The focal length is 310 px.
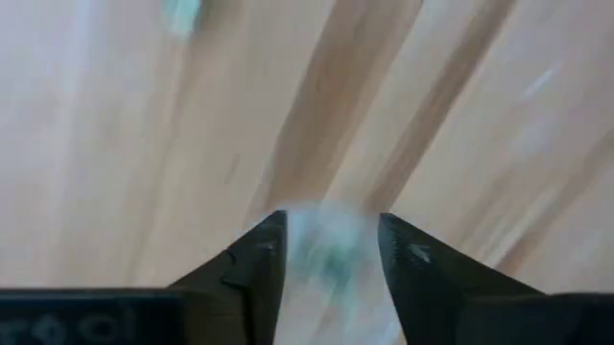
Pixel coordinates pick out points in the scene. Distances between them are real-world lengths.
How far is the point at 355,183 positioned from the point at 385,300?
0.325ft

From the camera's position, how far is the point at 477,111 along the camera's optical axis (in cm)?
18.7

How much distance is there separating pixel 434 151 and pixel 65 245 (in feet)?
0.95

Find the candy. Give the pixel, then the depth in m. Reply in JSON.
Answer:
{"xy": [332, 251], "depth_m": 0.228}

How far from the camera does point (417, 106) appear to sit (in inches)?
7.43

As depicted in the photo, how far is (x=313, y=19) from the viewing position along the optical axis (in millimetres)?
178

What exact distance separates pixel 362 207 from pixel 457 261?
14.3 centimetres

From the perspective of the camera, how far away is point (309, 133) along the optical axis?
200 millimetres

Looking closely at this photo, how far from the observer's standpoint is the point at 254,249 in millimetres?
75

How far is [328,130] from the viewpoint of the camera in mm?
198

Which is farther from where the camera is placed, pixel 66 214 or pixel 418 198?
pixel 66 214

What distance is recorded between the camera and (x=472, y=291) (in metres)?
0.06

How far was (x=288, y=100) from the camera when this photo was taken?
0.638ft

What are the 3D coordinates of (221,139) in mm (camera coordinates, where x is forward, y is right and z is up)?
(207, -59, 24)

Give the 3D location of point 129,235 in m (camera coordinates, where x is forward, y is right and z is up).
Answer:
(0.240, -0.140, -0.046)

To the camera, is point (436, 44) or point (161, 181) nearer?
point (436, 44)

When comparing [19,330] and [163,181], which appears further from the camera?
[163,181]

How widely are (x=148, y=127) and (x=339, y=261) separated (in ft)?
0.54
